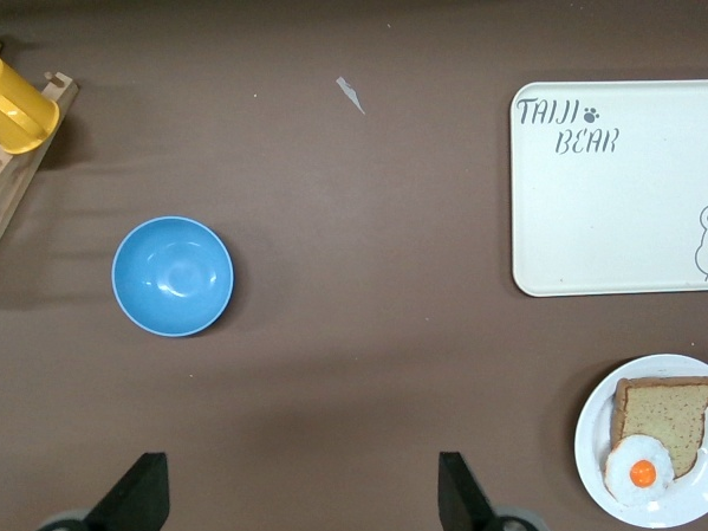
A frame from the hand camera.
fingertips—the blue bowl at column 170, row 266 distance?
~432 mm

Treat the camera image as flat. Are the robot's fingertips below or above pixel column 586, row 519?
above

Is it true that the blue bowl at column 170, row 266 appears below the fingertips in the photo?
no

